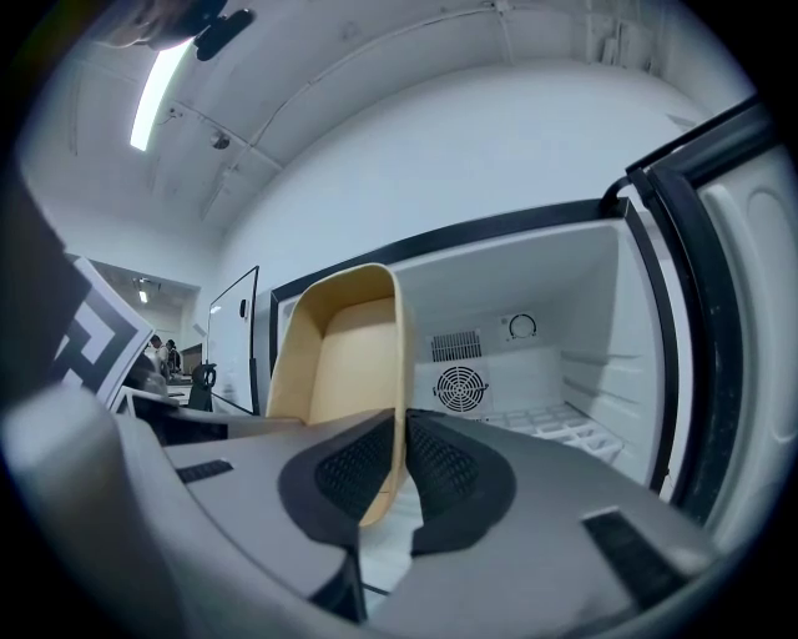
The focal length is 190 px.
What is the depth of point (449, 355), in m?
0.334
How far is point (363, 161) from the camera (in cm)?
90.9
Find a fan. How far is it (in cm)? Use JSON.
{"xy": [461, 391], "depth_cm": 31.2}
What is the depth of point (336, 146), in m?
1.105
